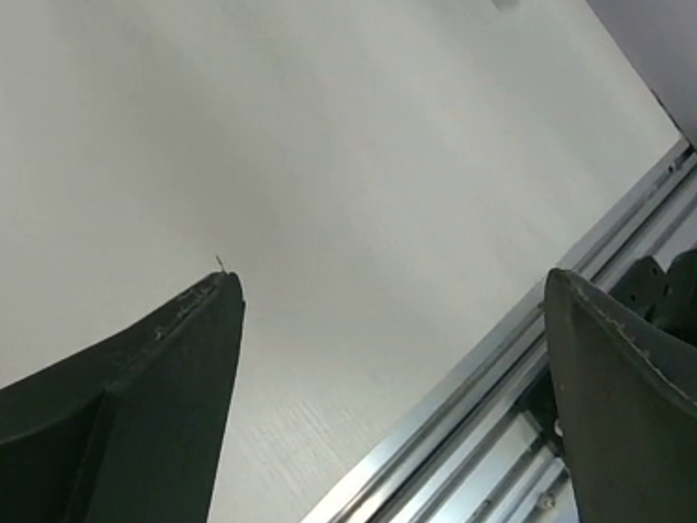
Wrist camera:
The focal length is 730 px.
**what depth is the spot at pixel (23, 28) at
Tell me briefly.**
The camera is separated from the spot at pixel (23, 28) by 44.9 centimetres.

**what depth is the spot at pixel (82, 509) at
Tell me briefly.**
The camera is separated from the spot at pixel (82, 509) by 8.0 centimetres.

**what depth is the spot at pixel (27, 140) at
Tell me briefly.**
The camera is separated from the spot at pixel (27, 140) by 43.5 centimetres.

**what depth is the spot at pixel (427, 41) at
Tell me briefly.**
The camera is separated from the spot at pixel (427, 41) by 58.9 centimetres.

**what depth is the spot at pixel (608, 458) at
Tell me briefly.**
The camera is separated from the spot at pixel (608, 458) by 10.5 centimetres.

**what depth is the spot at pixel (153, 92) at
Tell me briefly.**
The camera is separated from the spot at pixel (153, 92) by 47.6 centimetres.

